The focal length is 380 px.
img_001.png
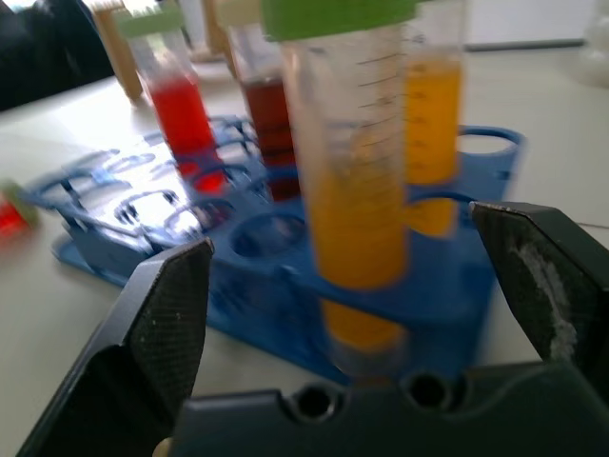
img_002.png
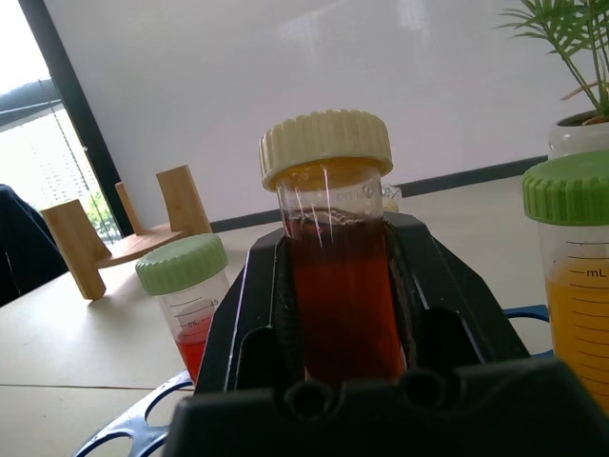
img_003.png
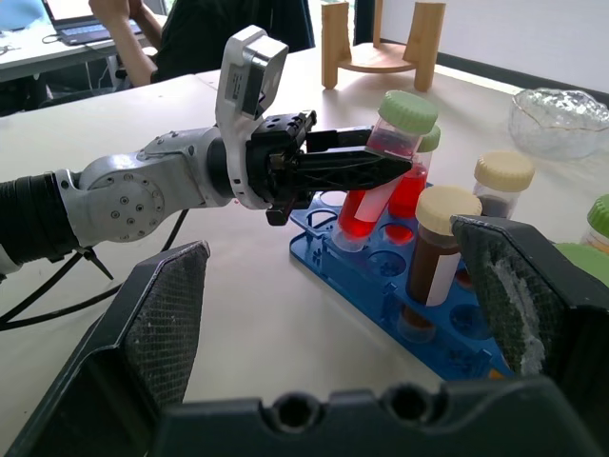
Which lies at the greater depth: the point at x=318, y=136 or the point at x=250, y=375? the point at x=318, y=136
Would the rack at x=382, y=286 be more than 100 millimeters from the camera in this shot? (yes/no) yes
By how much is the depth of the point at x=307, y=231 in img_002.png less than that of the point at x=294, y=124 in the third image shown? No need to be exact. 163 millimeters
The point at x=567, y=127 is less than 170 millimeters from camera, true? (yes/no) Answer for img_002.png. no
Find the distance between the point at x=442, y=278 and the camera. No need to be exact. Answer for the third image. roughly 219 millimeters
